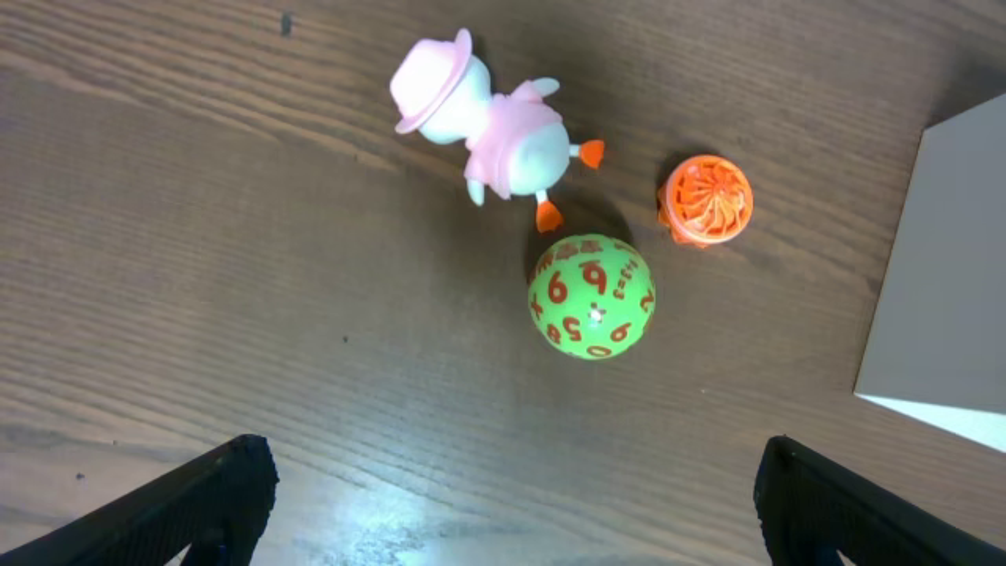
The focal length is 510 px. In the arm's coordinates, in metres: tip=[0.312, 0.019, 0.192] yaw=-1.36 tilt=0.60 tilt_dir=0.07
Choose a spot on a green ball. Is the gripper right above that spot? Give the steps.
Green ball: pixel (591, 291)
Going straight down, the gripper lands at: (471, 390)
Error right in the image ≈ 0.054 m
Error up in the image ≈ 0.051 m
Image right, in the arm's axes = (cos(yaw), sin(yaw)) = (cos(-1.36), sin(-1.36)) = (0.209, -0.978)
Image up, in the arm's axes = (-sin(yaw), cos(yaw)) = (0.978, 0.209)
Move = error right × image right + error up × image up = 0.054 × (0.209, -0.978) + 0.051 × (0.978, 0.209) = (0.061, -0.042) m
New position = tip + move = (0.312, 0.019) + (0.061, -0.042) = (0.373, -0.023) m
Length of the move = √(0.061² + (-0.042)²) = 0.074 m
Lined up (within 0.02 m)? 0.074 ≥ 0.02, so no
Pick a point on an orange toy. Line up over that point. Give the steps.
Orange toy: pixel (708, 202)
Going straight down, the gripper lands at: (471, 390)
Error right in the image ≈ 0.134 m
Error up in the image ≈ 0.109 m
Image right, in the arm's axes = (cos(yaw), sin(yaw)) = (cos(-1.36), sin(-1.36)) = (0.209, -0.978)
Image up, in the arm's axes = (-sin(yaw), cos(yaw)) = (0.978, 0.209)
Move = error right × image right + error up × image up = 0.134 × (0.209, -0.978) + 0.109 × (0.978, 0.209) = (0.135, -0.108) m
New position = tip + move = (0.312, 0.019) + (0.135, -0.108) = (0.447, -0.089) m
Length of the move = √(0.135² + (-0.108)²) = 0.173 m
Lined up already (within 0.02 m)? 0.173 ≥ 0.02, so no
